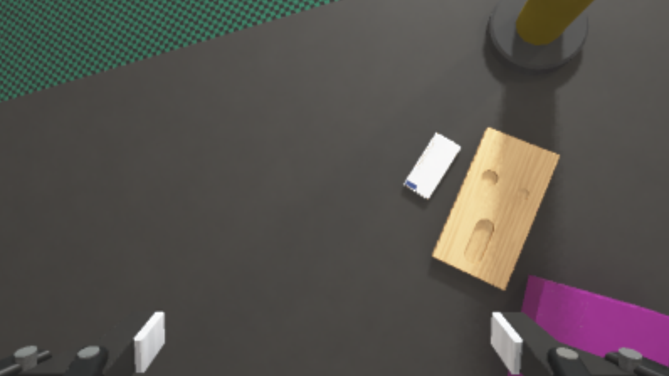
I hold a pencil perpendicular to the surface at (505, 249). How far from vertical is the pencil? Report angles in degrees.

About 0°

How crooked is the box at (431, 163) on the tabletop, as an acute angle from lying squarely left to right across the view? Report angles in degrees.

About 57°

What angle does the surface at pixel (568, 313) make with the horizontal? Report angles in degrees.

About 0°

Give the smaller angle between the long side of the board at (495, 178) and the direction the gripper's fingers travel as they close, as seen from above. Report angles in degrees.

About 65°

